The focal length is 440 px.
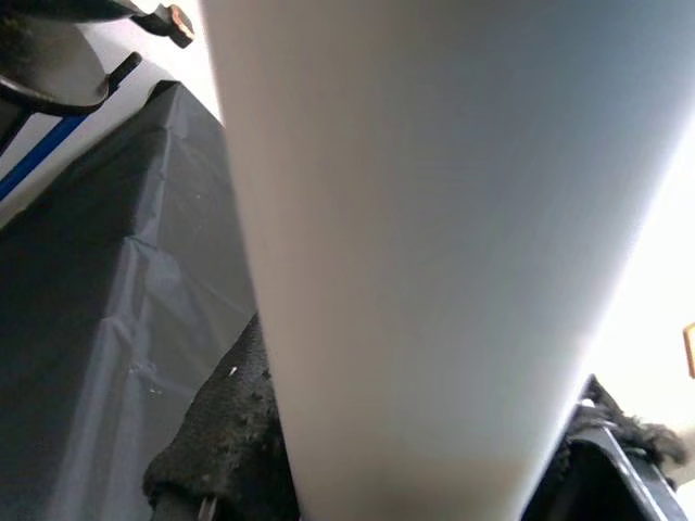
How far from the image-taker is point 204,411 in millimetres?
61

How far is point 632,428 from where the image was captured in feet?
0.200

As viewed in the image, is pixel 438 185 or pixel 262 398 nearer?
pixel 438 185

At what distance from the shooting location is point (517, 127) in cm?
3.8

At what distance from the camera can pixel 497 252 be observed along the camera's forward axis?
4.3cm

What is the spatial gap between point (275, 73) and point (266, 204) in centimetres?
1.3

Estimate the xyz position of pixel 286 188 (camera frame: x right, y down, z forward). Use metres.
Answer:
(-0.007, -0.007, 0.045)

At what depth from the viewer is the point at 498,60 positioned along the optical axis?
0.036m

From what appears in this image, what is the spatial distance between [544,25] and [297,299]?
0.116ft

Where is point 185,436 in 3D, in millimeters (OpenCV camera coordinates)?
(-22, 24, 59)

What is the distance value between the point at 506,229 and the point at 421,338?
0.015 m

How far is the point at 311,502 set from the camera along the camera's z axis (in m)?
0.059

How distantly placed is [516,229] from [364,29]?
0.022m

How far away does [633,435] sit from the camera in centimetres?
6.0

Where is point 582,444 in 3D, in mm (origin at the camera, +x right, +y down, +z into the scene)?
(31, 25, 59)

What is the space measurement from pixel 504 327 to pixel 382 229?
0.68 inches

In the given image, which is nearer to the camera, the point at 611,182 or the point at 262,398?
the point at 611,182

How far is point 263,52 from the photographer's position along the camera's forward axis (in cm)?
4.0

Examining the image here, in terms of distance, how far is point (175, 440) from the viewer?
0.059 metres
